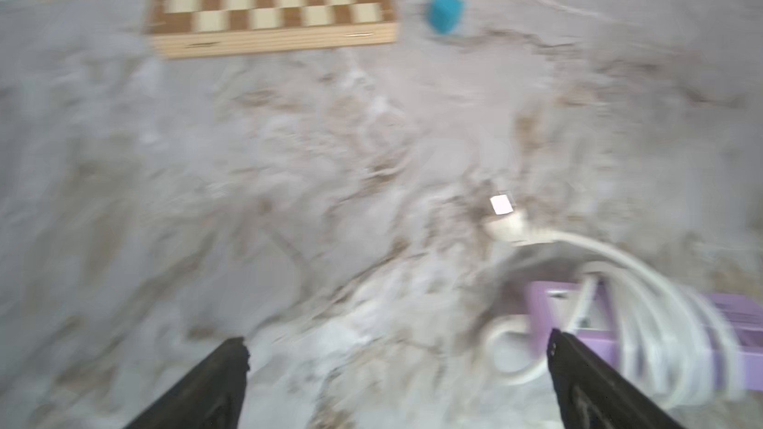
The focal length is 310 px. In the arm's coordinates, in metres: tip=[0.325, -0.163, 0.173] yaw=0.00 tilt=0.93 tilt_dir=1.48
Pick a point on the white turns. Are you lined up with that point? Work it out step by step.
White turns: pixel (652, 318)
Where the gripper would land if lowered straight down: (375, 342)
Offset right in the picture ≈ 0.174 m
Offset up in the picture ≈ 0.012 m
Picture right, in the arm's axes = (cos(yaw), sin(yaw)) = (cos(0.00), sin(0.00)) = (1.000, 0.000)
Picture up, in the arm's axes = (-sin(yaw), cos(yaw)) = (0.000, 1.000)
Move = offset right × picture right + offset up × picture up = 0.174 × (1.000, 0.000) + 0.012 × (0.000, 1.000) = (0.174, 0.012) m
New position = tip + move = (0.325, -0.163) + (0.174, 0.012) = (0.499, -0.151) m
Length of the move = √(0.174² + 0.012²) = 0.174 m
Lined up (within 0.02 m)? 0.174 ≥ 0.02, so no
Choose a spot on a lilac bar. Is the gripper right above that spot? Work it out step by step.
Lilac bar: pixel (760, 350)
Where the gripper would land if lowered straight down: (375, 342)
Offset right in the picture ≈ 0.233 m
Offset up in the picture ≈ -0.005 m
Picture right, in the arm's axes = (cos(yaw), sin(yaw)) = (cos(0.00), sin(0.00)) = (1.000, 0.000)
Picture up, in the arm's axes = (-sin(yaw), cos(yaw)) = (0.000, 1.000)
Move = offset right × picture right + offset up × picture up = 0.233 × (1.000, 0.000) + (-0.005) × (0.000, 1.000) = (0.233, -0.005) m
New position = tip + move = (0.325, -0.163) + (0.233, -0.005) = (0.558, -0.168) m
Length of the move = √(0.233² + (-0.005)²) = 0.233 m
Lined up (within 0.02 m)? 0.233 ≥ 0.02, so no
